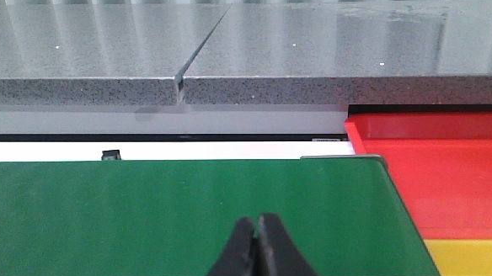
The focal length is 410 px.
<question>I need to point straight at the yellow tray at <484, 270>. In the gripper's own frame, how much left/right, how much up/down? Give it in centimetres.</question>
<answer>Right: 18 centimetres, then down: 15 centimetres</answer>
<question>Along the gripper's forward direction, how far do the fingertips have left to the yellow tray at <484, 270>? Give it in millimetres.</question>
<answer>178 millimetres</answer>
